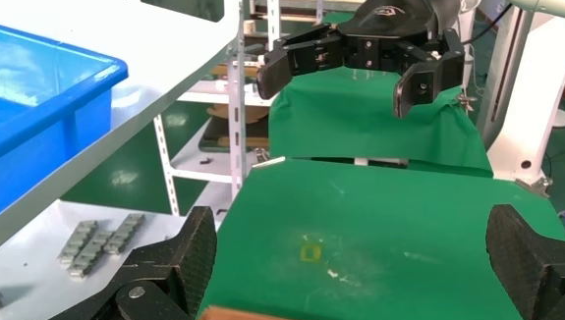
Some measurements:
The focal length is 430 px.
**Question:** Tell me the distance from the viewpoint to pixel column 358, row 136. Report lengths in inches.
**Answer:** Estimated at 58 in.

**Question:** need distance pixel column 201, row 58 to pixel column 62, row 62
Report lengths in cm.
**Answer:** Straight line: 23 cm.

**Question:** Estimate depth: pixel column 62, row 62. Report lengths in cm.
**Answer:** 44 cm, roughly.

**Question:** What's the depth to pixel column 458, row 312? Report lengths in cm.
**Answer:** Its depth is about 57 cm.

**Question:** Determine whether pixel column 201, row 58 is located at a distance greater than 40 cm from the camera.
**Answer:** Yes

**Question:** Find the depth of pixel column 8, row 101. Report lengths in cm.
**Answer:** 46 cm.

